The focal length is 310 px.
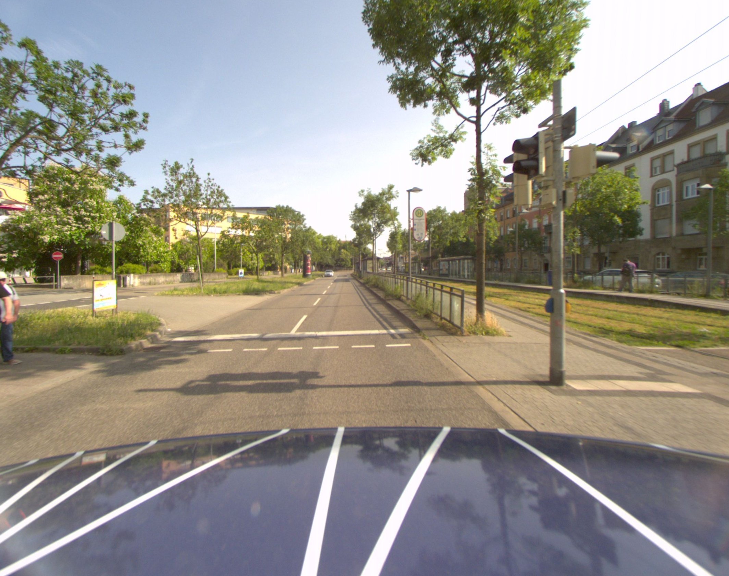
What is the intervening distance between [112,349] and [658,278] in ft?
77.7

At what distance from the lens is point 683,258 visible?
34.6 meters

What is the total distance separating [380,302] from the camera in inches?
581

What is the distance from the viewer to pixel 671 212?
35.4m

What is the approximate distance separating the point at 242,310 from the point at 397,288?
22.6 ft

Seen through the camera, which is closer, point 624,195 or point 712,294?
point 712,294

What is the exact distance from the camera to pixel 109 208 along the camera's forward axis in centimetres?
2225

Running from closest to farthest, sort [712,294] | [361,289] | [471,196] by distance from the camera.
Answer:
[471,196] → [712,294] → [361,289]

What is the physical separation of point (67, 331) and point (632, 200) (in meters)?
23.8

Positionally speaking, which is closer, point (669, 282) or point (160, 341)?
point (160, 341)

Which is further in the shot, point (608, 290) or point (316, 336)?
point (608, 290)

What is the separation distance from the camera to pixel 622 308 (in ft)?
43.7

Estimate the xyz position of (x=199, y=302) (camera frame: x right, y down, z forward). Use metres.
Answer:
(-8.28, 0.71, 15.02)

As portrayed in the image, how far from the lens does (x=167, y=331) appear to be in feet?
28.3

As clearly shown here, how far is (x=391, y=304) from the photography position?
1287 cm

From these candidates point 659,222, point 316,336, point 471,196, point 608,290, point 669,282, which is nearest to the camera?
point 471,196

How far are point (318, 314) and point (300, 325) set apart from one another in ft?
7.40

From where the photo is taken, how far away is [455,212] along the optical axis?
4655 cm

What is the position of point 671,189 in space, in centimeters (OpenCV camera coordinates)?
(3243, -1050, 3533)

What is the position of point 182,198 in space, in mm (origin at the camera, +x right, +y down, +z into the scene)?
(-11220, -5449, 18058)

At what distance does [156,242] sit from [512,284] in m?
30.1

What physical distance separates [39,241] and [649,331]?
99.1ft

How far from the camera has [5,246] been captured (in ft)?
59.3
